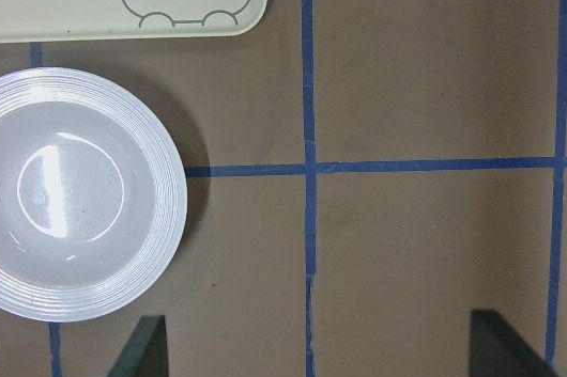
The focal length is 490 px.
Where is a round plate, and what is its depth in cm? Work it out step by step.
Location: (60, 178)
Edge pixels: (60, 68), (60, 320)
Span in pixels = 320 - 68 = 252 px
Real span: about 22.2 cm
Depth = focal length * real span / span in pixels = 490 * 22.2 / 252 = 43.2 cm
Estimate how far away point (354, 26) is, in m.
0.448
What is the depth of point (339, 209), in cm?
46.6
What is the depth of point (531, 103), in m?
0.461
